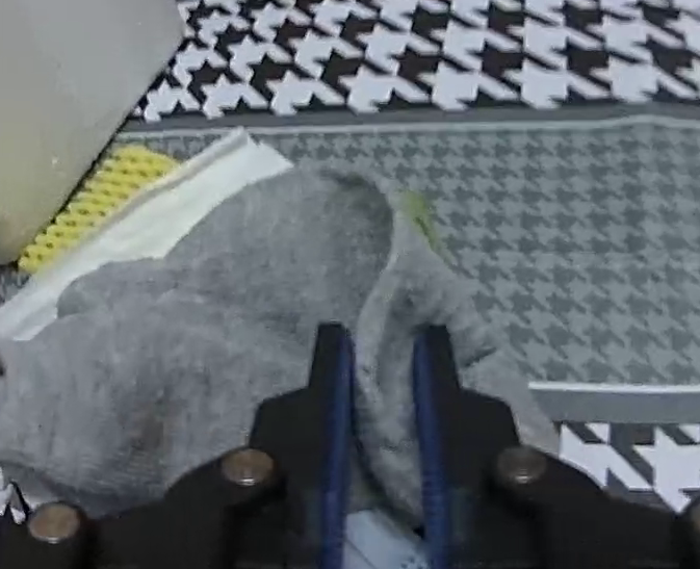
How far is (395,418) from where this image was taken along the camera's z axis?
11.9 cm

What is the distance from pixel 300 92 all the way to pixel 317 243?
148mm

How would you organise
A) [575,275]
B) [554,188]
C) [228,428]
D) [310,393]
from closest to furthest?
[310,393], [228,428], [575,275], [554,188]

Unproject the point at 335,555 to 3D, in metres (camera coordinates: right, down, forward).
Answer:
(-0.002, 0.035, 0.076)

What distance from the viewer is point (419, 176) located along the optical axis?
219 millimetres

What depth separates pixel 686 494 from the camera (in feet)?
0.44

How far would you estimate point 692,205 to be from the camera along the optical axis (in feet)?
0.59

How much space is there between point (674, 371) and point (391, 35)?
20.0 cm

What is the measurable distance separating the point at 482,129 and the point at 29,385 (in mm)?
174

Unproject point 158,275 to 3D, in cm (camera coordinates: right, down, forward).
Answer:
(-4.5, -0.1, 14.6)

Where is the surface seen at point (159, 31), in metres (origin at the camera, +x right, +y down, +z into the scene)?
(-0.101, -0.128, 0.303)

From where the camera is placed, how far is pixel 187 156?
262mm

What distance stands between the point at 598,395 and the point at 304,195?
3.58 inches

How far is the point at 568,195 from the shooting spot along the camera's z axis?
0.648 feet

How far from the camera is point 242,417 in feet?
0.43

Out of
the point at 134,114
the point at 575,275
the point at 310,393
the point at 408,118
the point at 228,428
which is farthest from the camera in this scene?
the point at 134,114

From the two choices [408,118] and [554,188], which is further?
[408,118]

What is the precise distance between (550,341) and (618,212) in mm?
50

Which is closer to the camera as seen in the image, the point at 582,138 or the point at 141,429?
the point at 141,429

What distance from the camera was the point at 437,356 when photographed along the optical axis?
0.11m

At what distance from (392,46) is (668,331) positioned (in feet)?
0.59

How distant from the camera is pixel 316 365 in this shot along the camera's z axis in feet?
0.36

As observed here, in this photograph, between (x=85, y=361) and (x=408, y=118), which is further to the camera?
(x=408, y=118)
